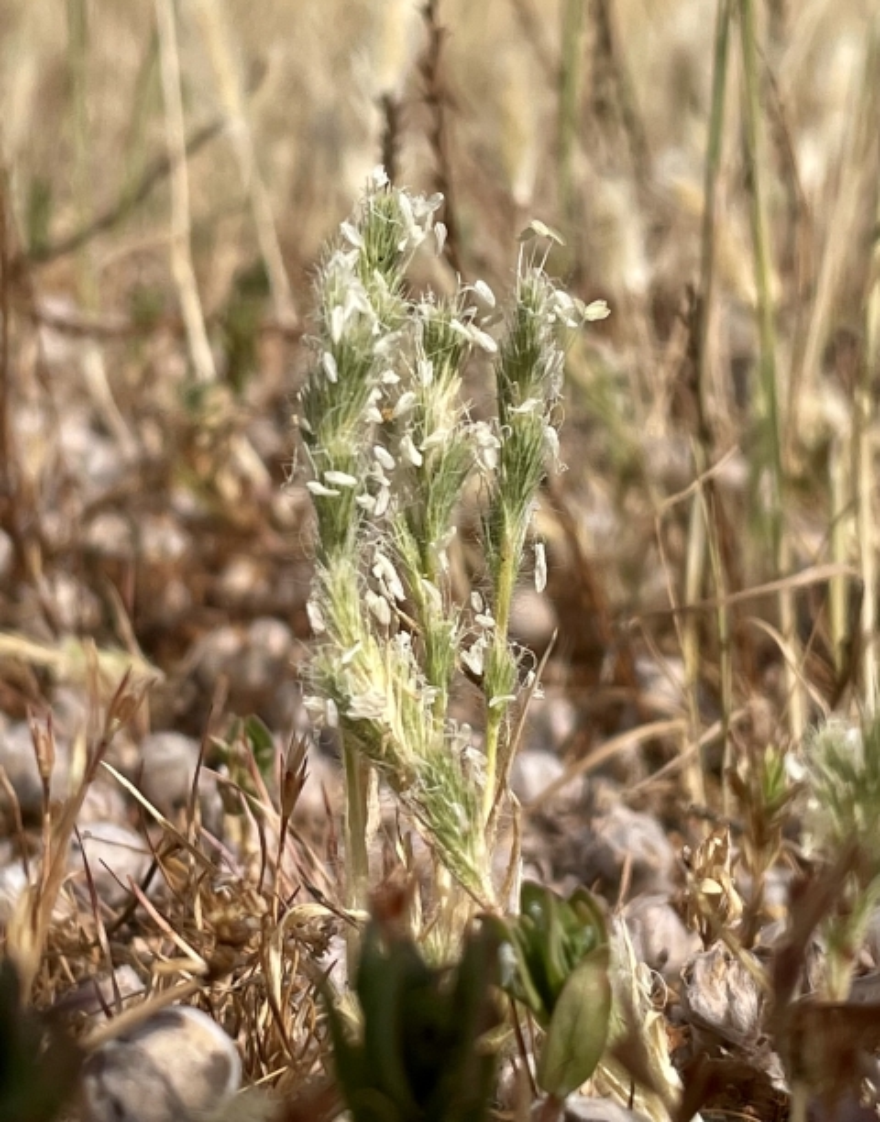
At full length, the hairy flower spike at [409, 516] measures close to 4.9 centimeters.
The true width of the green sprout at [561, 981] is 0.7 centimeters.
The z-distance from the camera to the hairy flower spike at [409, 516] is 15.5 centimeters.
